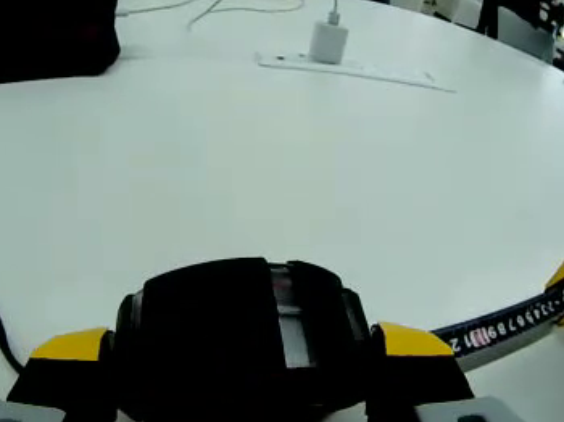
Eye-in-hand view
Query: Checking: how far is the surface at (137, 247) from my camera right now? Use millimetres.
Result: The depth is 193 millimetres.
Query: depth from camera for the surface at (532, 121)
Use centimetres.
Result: Depth: 46.7 centimetres.
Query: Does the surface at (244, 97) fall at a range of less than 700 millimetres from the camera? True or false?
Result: True
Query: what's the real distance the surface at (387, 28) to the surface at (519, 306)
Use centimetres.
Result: Somewhere around 67.7 centimetres.
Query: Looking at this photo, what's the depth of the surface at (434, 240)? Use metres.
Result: 0.236 metres.
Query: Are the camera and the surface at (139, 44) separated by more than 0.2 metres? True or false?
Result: True
